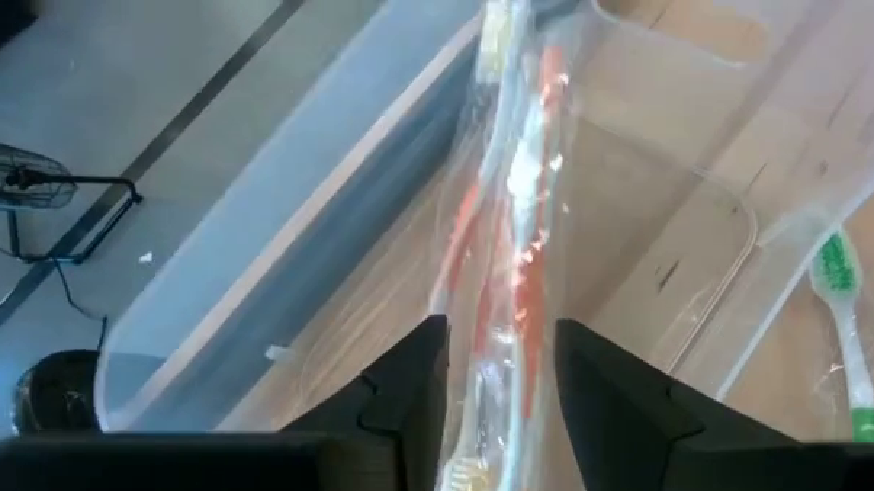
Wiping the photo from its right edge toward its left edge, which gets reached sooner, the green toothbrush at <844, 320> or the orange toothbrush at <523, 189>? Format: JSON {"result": "the green toothbrush"}
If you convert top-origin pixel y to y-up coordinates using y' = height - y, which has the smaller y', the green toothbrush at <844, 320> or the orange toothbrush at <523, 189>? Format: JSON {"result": "the green toothbrush"}
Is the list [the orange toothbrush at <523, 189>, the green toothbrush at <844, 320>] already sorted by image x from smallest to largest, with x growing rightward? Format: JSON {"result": "yes"}
